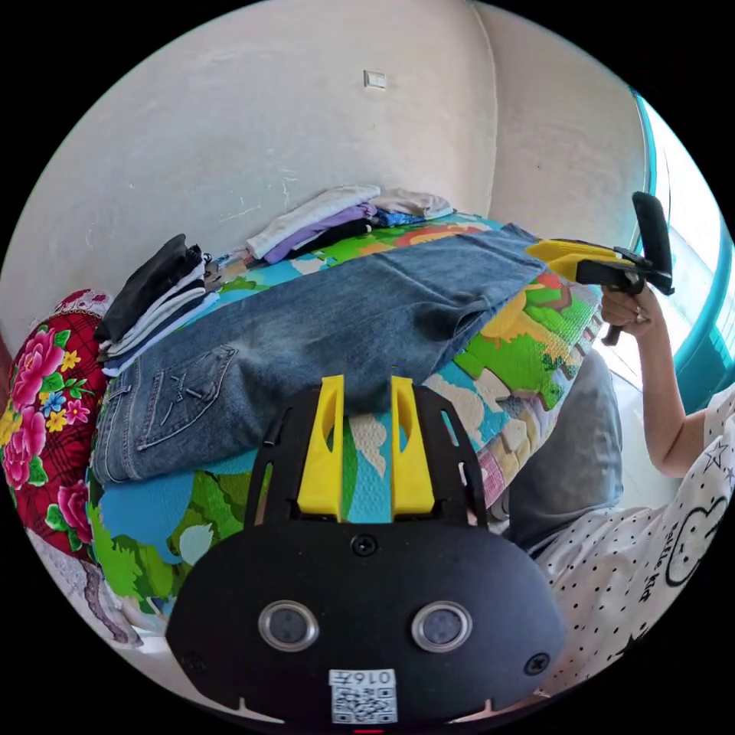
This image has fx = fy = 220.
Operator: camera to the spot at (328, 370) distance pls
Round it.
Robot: approximately 0.29 m
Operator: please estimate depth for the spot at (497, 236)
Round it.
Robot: approximately 0.61 m
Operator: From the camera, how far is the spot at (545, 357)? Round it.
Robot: approximately 0.29 m
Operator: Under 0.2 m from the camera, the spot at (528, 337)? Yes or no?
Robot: no
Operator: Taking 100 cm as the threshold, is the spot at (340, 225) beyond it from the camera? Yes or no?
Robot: no
